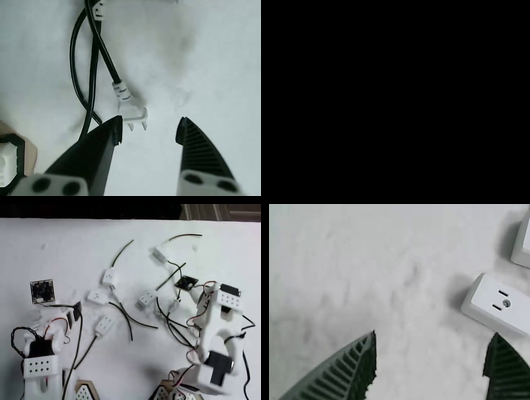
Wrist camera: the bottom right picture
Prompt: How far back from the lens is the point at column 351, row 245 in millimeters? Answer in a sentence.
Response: The camera is 236 mm from the point at column 351, row 245.

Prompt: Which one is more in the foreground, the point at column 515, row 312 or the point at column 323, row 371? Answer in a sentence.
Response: Pretty sure it's the point at column 323, row 371.

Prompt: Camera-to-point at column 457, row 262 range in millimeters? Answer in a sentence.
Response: The depth is 235 mm.

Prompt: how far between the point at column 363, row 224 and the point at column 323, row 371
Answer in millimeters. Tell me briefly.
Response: Roughly 174 mm.

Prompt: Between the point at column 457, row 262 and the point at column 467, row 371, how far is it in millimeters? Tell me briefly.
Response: roughly 86 mm

